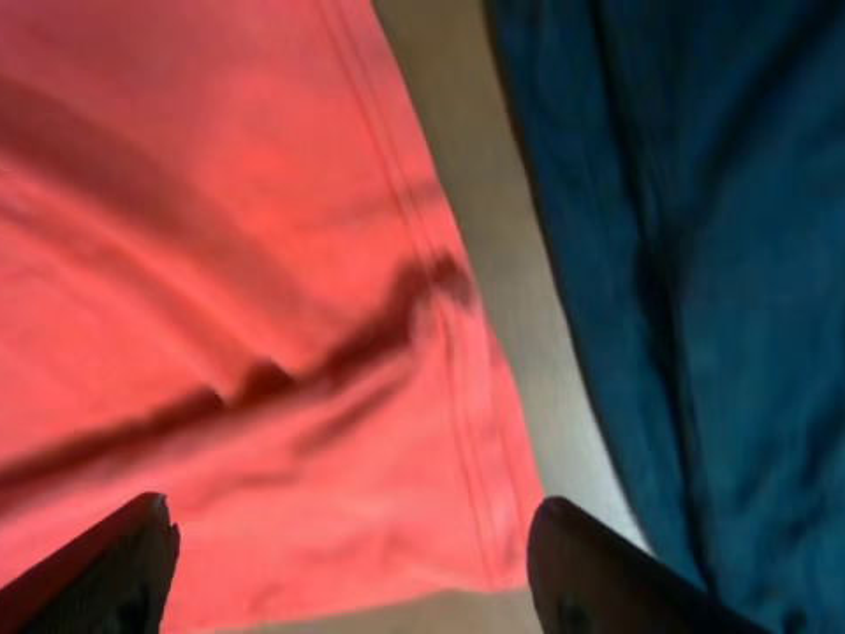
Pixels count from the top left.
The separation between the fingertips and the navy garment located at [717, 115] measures 19.5 centimeters.
